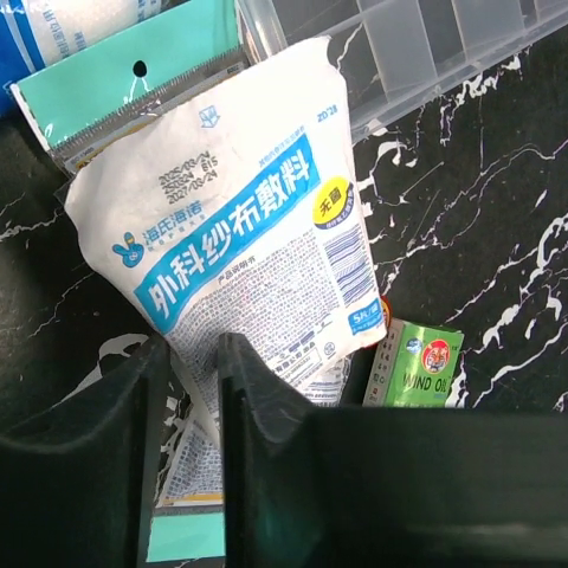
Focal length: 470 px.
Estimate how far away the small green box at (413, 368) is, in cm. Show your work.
Actual span: about 3.4 cm
Edge pixels: (376, 359), (452, 378)
Span in pixels = sqrt((452 - 376)^2 + (378 - 359)^2) = 78 px
Distance = focal length * actual span / span in pixels = 470 * 3.4 / 78 = 20.5 cm
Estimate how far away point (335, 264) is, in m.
0.16
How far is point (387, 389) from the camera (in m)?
0.20
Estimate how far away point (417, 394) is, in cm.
19.9
